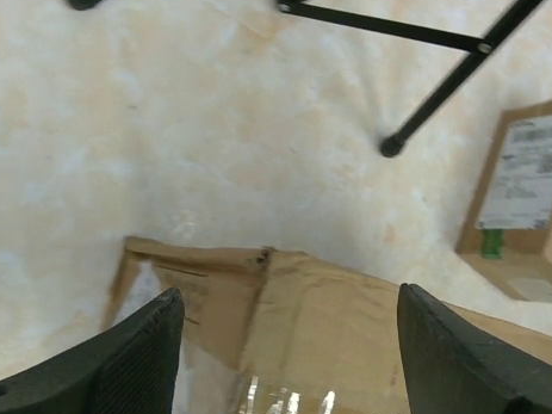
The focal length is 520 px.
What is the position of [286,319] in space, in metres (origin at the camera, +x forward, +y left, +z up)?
(0.191, -0.004, -0.042)

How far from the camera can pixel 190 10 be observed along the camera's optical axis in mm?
374

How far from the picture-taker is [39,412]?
2.45 inches

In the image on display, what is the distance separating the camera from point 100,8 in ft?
1.119

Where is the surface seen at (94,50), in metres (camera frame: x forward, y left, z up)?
(0.338, 0.116, 0.100)

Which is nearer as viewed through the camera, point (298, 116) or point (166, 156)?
point (166, 156)

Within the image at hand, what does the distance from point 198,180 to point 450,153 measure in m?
0.277

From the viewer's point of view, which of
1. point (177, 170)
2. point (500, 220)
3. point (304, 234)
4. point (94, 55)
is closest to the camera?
point (94, 55)

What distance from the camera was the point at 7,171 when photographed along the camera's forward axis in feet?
1.011

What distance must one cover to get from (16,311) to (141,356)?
0.797ft

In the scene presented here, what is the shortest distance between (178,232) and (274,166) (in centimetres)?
9.5

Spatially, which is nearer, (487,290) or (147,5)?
(147,5)

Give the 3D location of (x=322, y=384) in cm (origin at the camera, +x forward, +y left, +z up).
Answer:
(20.0, -1.8, -7.0)

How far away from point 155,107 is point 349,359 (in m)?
0.228

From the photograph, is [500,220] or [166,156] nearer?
[166,156]

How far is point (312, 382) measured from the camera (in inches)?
7.79

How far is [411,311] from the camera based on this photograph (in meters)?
0.129

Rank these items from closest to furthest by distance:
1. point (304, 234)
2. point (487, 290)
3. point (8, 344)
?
point (8, 344) < point (304, 234) < point (487, 290)

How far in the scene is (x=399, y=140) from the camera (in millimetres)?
442

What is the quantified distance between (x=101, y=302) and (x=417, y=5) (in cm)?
39.6

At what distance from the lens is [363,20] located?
36.3 cm

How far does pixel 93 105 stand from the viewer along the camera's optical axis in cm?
33.6

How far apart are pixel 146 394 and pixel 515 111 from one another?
548 millimetres
